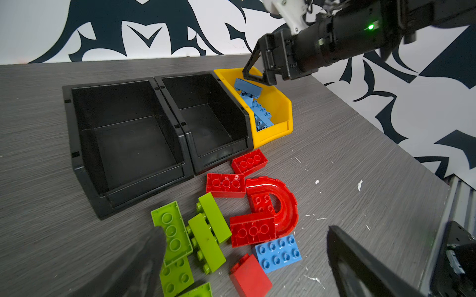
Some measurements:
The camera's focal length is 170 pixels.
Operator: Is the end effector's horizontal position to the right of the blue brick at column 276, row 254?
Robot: no
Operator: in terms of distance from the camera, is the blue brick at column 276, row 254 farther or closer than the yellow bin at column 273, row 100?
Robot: closer
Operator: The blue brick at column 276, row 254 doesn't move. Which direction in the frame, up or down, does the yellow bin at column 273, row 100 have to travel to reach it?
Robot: down
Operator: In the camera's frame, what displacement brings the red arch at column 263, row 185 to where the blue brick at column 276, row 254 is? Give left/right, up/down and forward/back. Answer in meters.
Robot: 0.01 m to the right, then 0.08 m down, then 0.07 m back
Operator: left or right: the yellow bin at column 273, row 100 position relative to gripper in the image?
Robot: right
